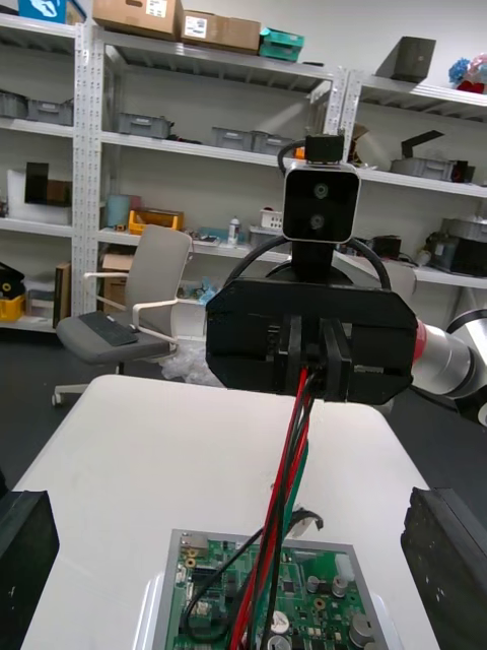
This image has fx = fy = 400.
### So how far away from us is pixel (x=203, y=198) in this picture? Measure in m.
around 2.96 m

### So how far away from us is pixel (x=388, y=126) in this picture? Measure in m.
around 2.86 m

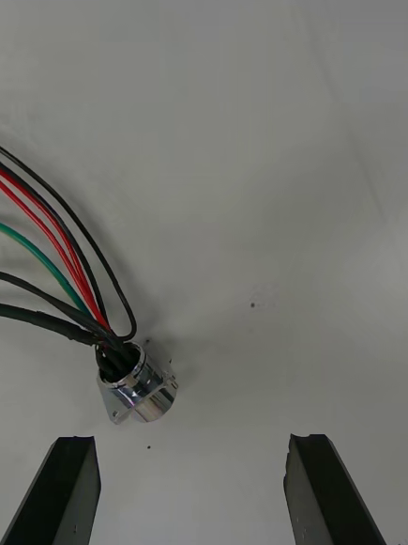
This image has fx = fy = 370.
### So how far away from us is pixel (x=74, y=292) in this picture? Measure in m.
around 0.16 m

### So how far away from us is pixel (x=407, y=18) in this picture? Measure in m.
around 0.18 m

